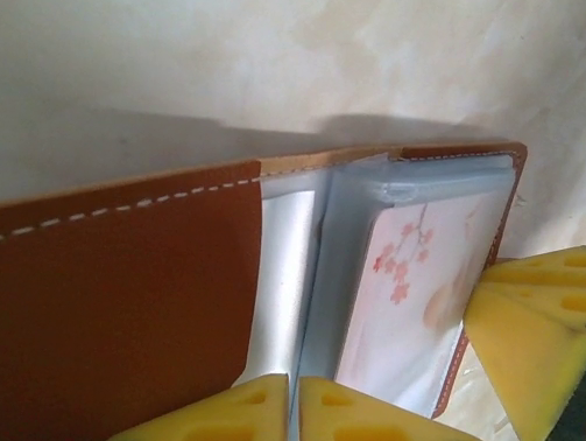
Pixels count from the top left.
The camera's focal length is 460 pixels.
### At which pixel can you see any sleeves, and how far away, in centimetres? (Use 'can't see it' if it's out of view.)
(x=287, y=261), 9 cm

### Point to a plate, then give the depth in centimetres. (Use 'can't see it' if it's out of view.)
can't see it

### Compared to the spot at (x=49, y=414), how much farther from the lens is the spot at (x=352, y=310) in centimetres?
3 cm

